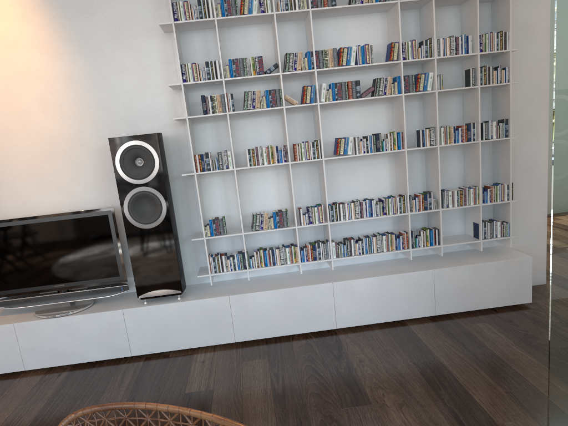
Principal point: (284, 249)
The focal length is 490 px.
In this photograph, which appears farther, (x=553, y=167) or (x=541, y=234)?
(x=541, y=234)

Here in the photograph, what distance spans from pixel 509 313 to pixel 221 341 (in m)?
1.82

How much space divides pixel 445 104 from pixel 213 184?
1.60 meters

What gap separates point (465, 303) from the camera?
313 centimetres

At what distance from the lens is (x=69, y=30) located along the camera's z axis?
115 inches

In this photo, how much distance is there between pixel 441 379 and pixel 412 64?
1.91m

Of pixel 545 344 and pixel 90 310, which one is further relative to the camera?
pixel 90 310

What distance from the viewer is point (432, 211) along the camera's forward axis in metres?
3.11

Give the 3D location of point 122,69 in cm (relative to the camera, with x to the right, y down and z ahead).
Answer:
(-98, -110, 298)

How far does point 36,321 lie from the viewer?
292 centimetres

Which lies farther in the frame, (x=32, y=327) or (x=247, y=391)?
(x=32, y=327)

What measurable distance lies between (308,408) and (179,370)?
0.89 meters

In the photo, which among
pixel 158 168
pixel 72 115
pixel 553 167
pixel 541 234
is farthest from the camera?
pixel 541 234

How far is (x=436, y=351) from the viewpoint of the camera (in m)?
2.70

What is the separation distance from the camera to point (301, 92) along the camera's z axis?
3104mm

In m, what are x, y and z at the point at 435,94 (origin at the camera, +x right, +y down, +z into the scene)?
(0.92, -0.94, 2.96)

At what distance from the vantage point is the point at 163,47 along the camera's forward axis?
298 centimetres

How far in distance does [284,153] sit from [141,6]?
47.7 inches

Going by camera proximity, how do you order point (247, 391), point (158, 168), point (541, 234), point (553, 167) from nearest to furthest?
point (553, 167) → point (247, 391) → point (158, 168) → point (541, 234)

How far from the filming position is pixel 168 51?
2.98 m

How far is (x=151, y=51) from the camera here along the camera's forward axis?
2.98 meters

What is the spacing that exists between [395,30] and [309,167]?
0.96 m

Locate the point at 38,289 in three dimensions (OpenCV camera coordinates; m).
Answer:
(-1.52, 0.25, 3.04)
